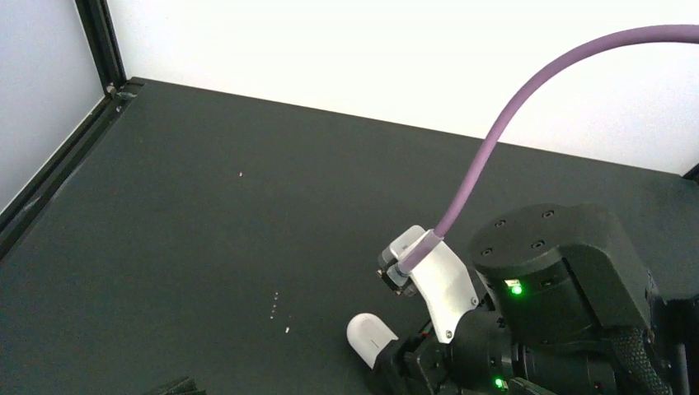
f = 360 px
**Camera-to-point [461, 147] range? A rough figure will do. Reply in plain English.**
The image puts point [461, 147] at a depth of 65 centimeters.

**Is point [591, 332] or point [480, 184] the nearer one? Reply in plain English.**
For point [591, 332] versus point [480, 184], closer to the camera is point [591, 332].

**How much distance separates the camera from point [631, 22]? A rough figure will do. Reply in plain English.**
The range from the camera to point [631, 22] is 55 centimeters.

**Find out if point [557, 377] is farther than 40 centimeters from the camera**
no

